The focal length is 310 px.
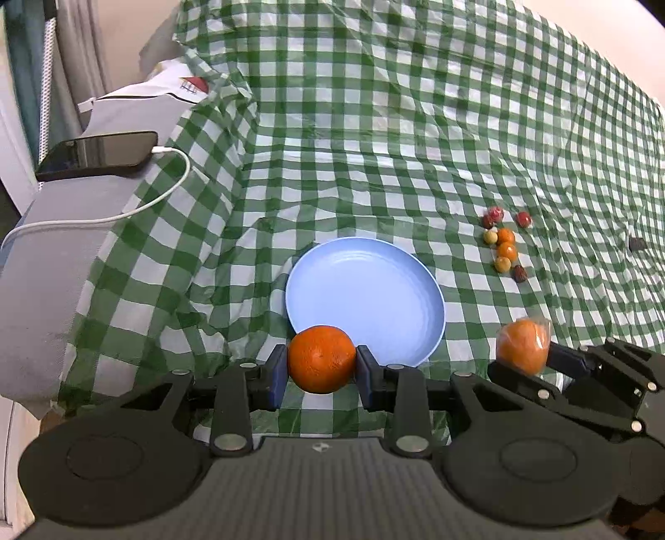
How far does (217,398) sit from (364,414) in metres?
0.258

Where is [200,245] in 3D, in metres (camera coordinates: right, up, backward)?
(-0.139, 0.035, -0.332)

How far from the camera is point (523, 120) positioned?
0.594 metres

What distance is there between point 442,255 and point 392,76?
41.2 centimetres

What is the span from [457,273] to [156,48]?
80.3 cm

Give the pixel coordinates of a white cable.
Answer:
(187, 170)

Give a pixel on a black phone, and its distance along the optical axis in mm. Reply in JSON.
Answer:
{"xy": [98, 155], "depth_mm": 269}

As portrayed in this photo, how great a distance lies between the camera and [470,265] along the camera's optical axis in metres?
0.452

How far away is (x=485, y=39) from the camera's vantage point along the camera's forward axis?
0.483m

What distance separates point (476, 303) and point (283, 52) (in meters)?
0.594

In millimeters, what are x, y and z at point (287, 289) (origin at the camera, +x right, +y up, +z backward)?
(-42, -15, -361)

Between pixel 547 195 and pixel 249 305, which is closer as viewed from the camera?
pixel 249 305

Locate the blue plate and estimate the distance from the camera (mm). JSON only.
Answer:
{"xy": [366, 290], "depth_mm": 401}

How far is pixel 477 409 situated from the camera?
69mm

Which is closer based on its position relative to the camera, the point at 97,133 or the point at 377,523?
the point at 377,523

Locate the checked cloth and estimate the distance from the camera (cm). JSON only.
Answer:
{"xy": [395, 124], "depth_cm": 60.6}

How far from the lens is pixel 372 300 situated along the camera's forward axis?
1.288ft

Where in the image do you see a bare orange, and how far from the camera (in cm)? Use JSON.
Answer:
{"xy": [321, 359], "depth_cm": 13.5}

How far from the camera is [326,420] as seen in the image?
0.973ft

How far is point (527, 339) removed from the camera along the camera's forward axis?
16.0 cm

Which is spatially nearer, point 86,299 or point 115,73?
point 86,299

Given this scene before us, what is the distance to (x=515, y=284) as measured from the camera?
0.437 metres
